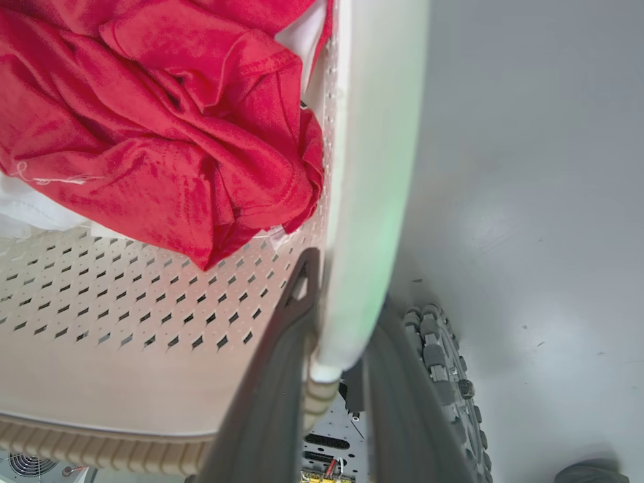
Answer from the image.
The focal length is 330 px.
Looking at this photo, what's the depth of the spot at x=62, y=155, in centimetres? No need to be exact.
16 centimeters

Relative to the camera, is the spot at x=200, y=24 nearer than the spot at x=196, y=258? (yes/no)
yes

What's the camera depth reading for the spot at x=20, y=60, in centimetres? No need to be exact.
15 centimeters

